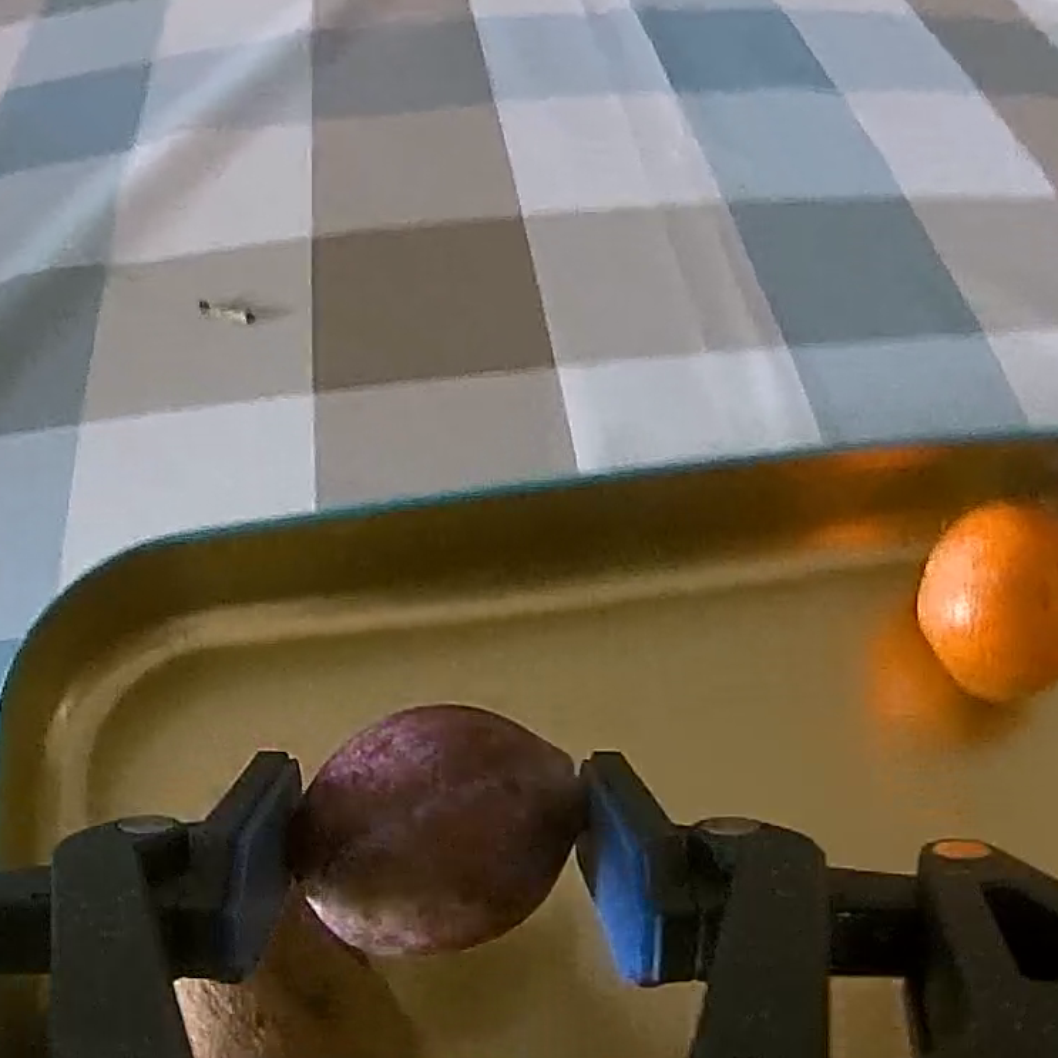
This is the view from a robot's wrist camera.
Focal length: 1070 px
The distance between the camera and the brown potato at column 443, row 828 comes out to 5.0 in.
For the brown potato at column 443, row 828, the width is 1.3 in.
